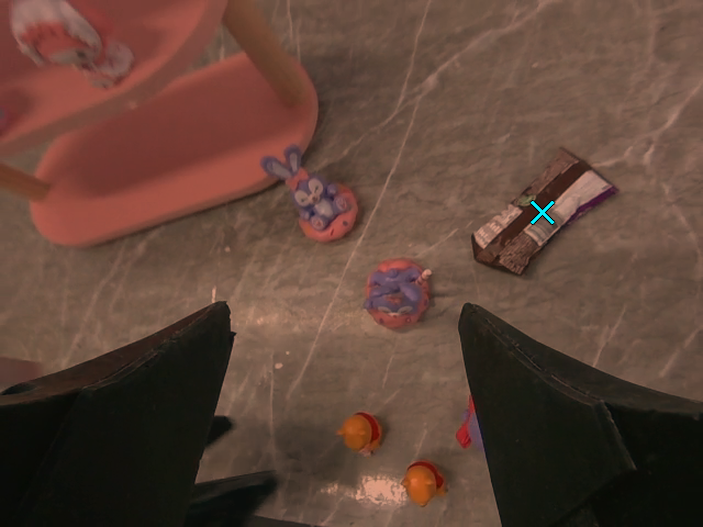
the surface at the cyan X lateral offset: Right 156 millimetres.
